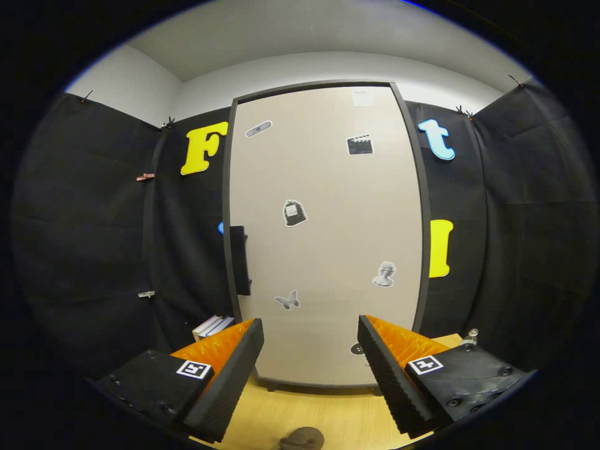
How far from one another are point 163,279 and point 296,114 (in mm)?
1011

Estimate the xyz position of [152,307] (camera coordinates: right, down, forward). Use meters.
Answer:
(-0.777, 0.476, 0.781)

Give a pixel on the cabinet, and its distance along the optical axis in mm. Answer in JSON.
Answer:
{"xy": [329, 237], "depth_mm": 342}

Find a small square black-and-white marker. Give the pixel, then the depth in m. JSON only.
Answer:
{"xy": [195, 369], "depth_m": 0.055}

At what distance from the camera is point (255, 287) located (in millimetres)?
375

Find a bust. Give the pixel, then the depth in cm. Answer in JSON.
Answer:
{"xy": [384, 274], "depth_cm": 31.7}

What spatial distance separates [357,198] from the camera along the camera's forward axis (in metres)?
0.331

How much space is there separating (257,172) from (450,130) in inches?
45.70

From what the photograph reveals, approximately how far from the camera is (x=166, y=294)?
2.737 ft

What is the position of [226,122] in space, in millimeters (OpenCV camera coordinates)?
(-401, -636, 932)

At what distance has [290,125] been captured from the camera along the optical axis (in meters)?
0.365

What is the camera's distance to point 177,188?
36.15 inches

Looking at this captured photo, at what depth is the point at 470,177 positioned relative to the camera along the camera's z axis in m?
0.790

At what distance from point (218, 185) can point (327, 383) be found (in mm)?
971

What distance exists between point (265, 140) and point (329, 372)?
59.1cm

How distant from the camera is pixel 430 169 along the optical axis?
826 mm

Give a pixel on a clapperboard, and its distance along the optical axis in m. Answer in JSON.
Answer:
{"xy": [359, 145], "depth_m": 0.330}

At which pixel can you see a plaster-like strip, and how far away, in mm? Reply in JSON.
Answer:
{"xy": [259, 129], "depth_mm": 384}

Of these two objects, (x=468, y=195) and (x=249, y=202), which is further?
(x=468, y=195)

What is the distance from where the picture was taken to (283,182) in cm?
36.4

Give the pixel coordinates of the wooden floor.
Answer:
[310, 415]

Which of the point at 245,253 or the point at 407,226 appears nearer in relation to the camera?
the point at 407,226

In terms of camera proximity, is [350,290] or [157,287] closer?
[350,290]
